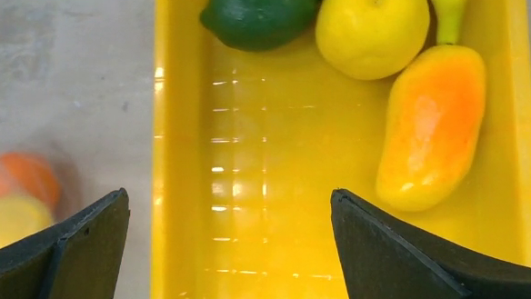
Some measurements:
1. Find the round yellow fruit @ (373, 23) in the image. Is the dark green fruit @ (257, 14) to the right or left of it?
left
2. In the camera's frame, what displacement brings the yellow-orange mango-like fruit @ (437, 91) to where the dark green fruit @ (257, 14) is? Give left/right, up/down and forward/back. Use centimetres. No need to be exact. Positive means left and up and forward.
+12, +6, +3
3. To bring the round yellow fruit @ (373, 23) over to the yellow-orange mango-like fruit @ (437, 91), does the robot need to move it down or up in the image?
down
